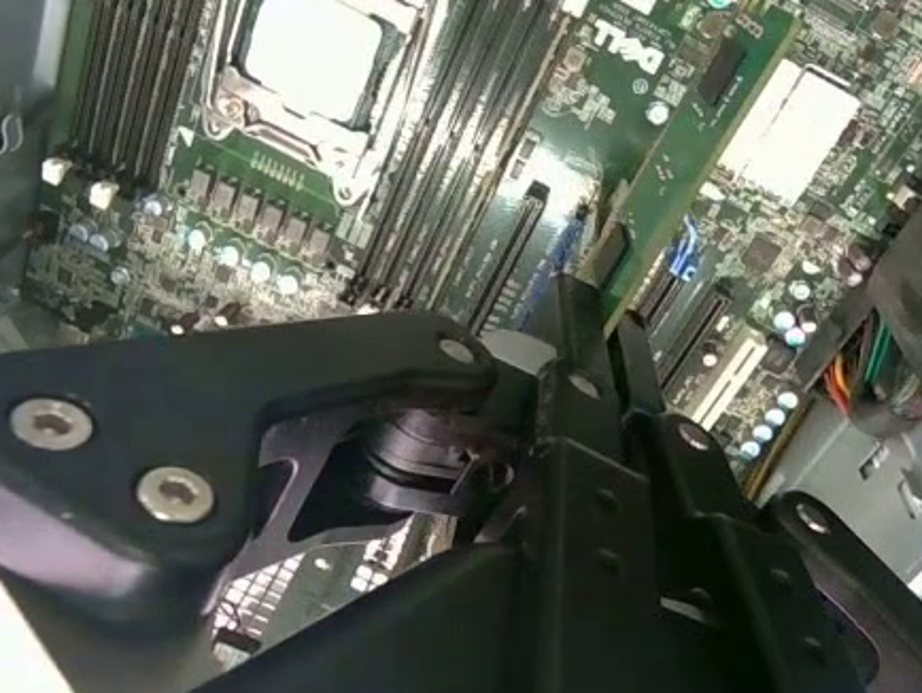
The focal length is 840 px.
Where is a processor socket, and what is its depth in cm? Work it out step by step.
Position in the image: (328, 26)
Endpoints: (218, 20), (421, 82)
Span in the image = sqrt((421 - 218)^2 + (82 - 20)^2) = 212 px
Physical span: about 7.6 cm
Distance from the camera = focal length * physical span / span in the image = 840 * 7.6 / 212 = 30.1 cm
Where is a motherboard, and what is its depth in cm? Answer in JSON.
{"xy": [351, 94], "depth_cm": 30.7}
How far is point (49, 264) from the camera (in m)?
0.36
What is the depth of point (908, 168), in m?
0.30
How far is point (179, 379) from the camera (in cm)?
8.3
